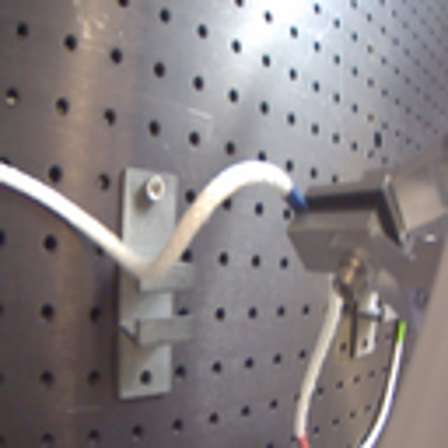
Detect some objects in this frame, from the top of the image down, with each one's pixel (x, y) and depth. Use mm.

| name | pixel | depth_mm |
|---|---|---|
| metal bolt | [155, 190] | 182 |
| white wire | [180, 243] | 132 |

